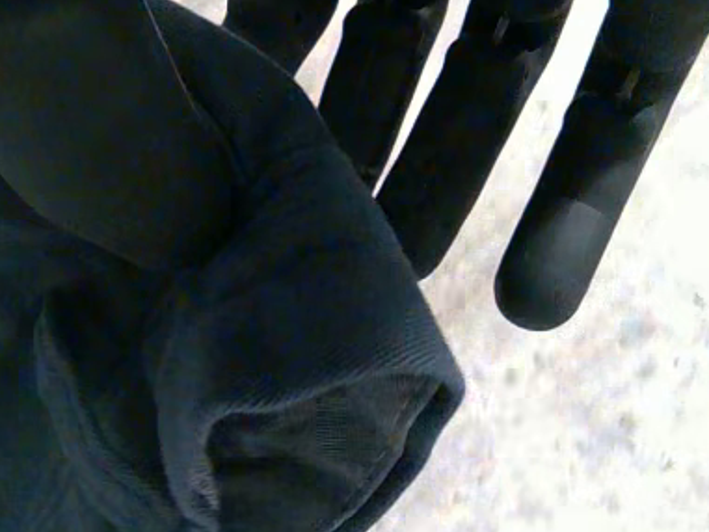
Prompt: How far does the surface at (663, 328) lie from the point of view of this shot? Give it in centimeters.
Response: 64.6 cm

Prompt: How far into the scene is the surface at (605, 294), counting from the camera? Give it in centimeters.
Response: 66.6 cm

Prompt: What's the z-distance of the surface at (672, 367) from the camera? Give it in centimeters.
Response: 63.7 cm

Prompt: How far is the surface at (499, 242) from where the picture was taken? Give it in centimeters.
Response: 70.1 cm

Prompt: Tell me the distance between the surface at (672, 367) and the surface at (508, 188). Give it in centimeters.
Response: 21.5 cm

